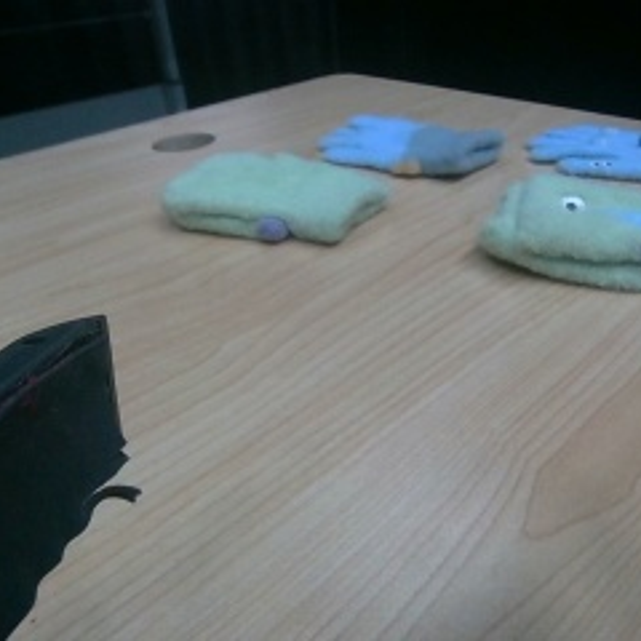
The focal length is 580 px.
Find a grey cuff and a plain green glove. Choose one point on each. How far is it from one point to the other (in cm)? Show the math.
Grey cuff: pixel (455, 150), depth ~ 34.8 cm
Plain green glove: pixel (273, 198), depth ~ 30.4 cm
Offset across the image ~ 11.0 cm
Depth offset = 34.8 - 30.4 = 4.4 cm
Total distance = sqrt(offset across the image**2 + depth offset**2) = sqrt(11.0**2 + 4.4**2) = 11.8 cm
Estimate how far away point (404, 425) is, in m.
0.185
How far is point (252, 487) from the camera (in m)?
0.168
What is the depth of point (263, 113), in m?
0.520
